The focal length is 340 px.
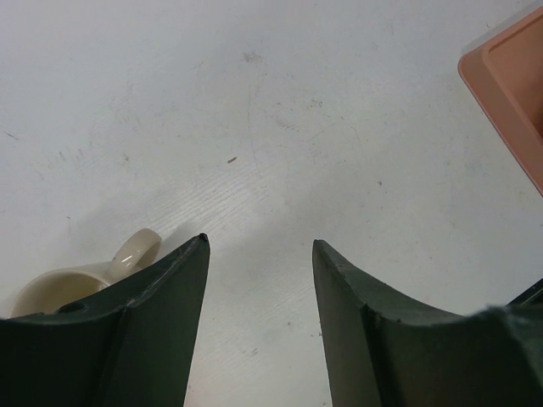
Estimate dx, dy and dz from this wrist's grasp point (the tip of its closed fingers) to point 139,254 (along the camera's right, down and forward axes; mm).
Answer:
(-103, 22, 126)

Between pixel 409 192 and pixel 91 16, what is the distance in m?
0.442

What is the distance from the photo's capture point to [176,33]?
402 millimetres

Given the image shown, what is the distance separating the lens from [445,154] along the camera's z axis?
0.421 metres

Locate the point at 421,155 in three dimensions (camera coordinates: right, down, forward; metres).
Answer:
(0.191, -0.065, 0.419)

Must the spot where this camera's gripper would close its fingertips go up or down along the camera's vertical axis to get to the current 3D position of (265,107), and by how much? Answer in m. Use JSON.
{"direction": "up", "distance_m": 0.139}

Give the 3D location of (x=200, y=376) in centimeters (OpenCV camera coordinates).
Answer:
(-8.1, 19.9, 39.0)

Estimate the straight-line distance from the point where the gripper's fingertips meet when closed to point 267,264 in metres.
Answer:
0.256

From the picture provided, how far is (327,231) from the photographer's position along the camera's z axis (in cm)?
40.7

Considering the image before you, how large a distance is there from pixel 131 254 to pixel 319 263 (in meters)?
0.198

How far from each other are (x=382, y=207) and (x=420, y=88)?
6.32 inches

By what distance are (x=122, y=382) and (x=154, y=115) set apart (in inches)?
14.71

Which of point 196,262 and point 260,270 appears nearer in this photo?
point 196,262

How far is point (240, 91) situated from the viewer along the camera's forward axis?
0.405m

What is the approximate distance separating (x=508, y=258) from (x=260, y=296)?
0.320 m

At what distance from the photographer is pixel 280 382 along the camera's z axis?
1.302 feet

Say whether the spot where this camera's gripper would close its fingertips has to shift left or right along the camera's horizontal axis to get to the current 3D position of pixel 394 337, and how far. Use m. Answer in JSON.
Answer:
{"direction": "right", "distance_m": 0.024}

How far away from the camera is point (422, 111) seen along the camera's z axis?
421mm

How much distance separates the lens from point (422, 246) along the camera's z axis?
0.415m

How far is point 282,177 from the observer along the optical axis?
40.6 centimetres

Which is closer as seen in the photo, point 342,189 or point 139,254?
point 139,254

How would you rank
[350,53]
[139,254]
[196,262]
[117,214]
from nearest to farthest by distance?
[196,262]
[139,254]
[117,214]
[350,53]

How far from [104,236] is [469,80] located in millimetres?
490

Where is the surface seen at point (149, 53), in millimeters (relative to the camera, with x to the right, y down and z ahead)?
(-145, -185, 399)

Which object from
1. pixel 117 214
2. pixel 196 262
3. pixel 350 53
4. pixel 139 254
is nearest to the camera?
pixel 196 262

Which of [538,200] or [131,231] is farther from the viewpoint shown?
[538,200]

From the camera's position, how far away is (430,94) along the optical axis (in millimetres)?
423
